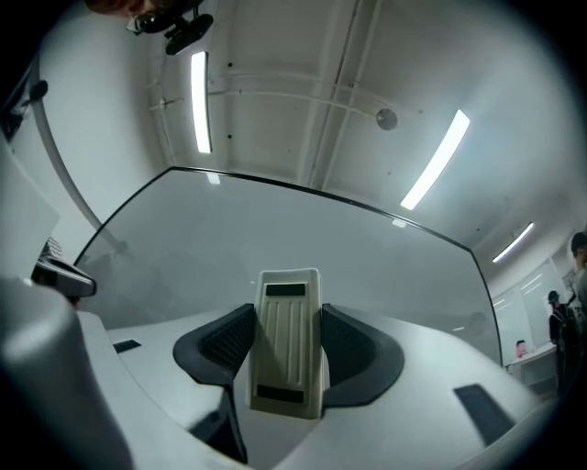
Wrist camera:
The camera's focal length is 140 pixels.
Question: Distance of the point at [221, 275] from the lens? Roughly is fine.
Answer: 19 cm

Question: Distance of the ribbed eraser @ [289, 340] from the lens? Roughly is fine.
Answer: 8 cm

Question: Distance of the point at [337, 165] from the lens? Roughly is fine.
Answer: 189 cm

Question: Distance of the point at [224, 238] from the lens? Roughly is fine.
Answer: 23 cm

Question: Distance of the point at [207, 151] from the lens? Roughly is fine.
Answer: 144 cm

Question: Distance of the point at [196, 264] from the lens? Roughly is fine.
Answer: 20 cm

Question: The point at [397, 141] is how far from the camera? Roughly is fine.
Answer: 145 cm

